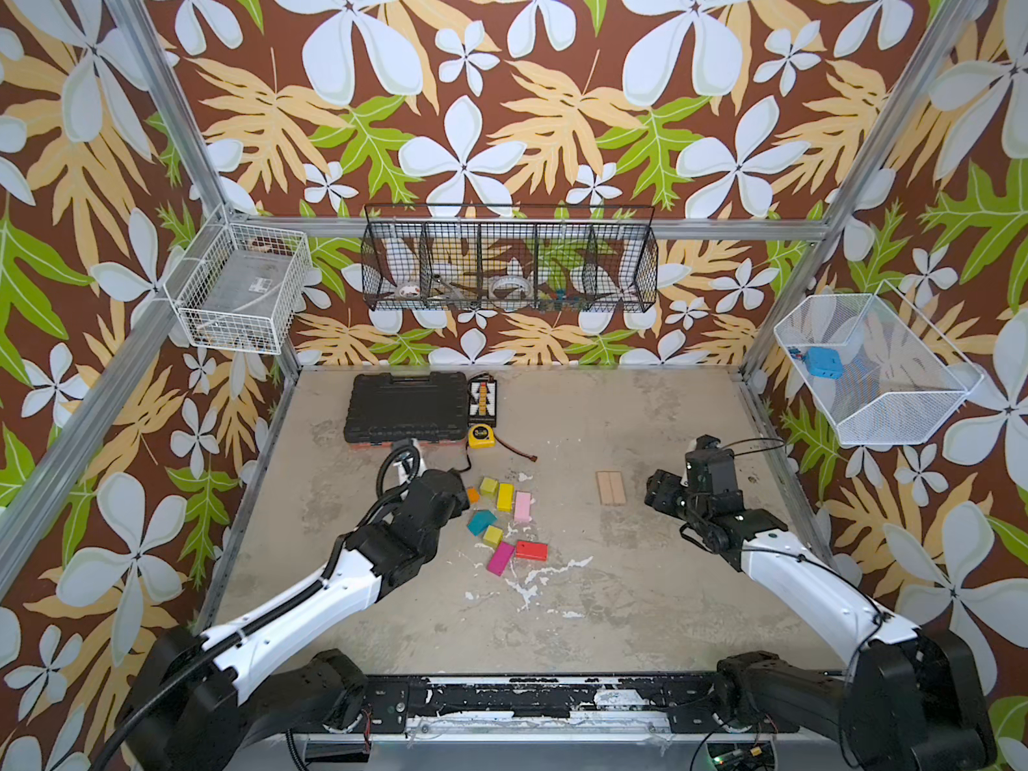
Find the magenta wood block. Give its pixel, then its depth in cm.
(498, 562), 90.4 cm
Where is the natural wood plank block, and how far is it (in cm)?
(611, 489), 99.0 cm
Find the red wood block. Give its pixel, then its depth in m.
(534, 551), 0.920 m
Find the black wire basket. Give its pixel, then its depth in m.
(427, 256), 0.982 m
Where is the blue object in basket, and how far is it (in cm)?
(826, 363), 87.4 cm
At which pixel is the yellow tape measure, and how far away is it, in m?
(480, 435), 1.070 m
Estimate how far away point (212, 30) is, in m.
0.72
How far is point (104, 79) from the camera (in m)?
0.66
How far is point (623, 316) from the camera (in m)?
1.15
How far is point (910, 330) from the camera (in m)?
0.76
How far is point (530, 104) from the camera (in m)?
0.78
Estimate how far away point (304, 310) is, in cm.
113.4
